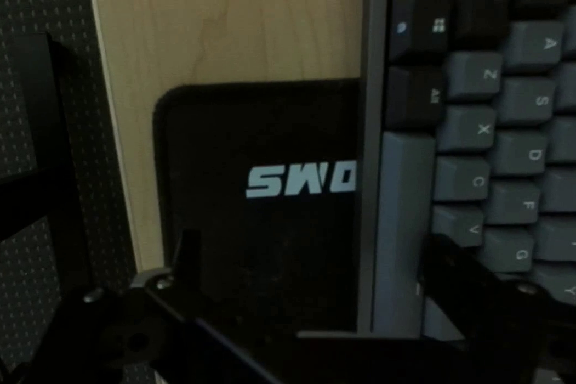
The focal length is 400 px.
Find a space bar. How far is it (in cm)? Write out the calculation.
Position in the image: (400, 219)
Edges: (377, 233), (422, 235)
Size in pixels = √((422 - 377)² + (235 - 233)²) = 45 px
Real size ≈ 1.7 cm
Distance = focal length · real size / size in pixels = 400 · 1.7 / 45 = 15.1 cm
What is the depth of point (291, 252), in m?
0.182
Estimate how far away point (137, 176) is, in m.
0.175
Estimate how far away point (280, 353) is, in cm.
8.1
